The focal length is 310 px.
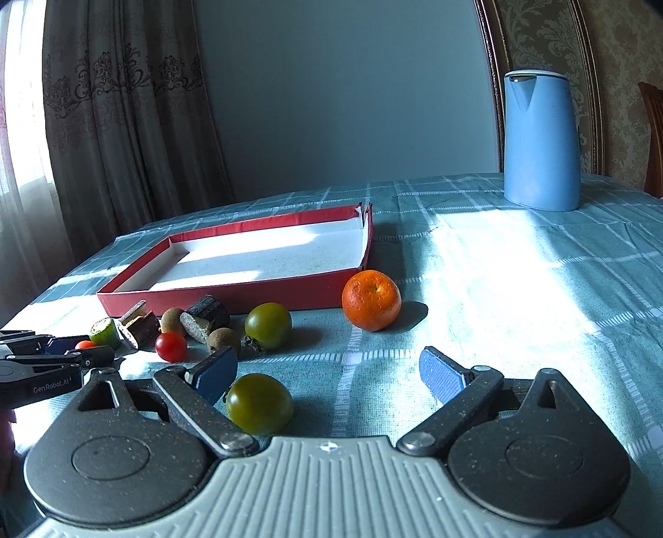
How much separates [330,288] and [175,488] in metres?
0.218

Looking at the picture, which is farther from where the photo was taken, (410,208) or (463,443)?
(410,208)

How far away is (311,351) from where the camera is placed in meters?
0.219

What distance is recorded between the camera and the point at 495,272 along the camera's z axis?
26.4 centimetres

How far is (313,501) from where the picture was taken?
41mm

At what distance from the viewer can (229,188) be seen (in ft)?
4.841

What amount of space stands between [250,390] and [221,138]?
1.510 metres

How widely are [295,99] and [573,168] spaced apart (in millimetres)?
1118

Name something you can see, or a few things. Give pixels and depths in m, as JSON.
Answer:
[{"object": "blue kettle", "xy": [541, 145], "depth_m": 0.371}, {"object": "green tomato", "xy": [259, 404], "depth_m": 0.140}, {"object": "orange mandarin", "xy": [371, 299], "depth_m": 0.217}]

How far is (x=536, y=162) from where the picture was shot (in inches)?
15.27

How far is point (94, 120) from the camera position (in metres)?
0.772

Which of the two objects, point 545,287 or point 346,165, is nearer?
point 545,287

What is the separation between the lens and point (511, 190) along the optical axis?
1.497 ft

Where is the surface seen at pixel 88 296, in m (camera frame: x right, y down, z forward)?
(-0.390, 0.035, 0.394)

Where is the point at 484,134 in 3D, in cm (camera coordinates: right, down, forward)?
(56.9, -51.2, 93.9)

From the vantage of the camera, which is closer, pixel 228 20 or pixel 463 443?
pixel 463 443

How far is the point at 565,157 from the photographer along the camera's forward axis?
35.8 cm

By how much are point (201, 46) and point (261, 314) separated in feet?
5.292
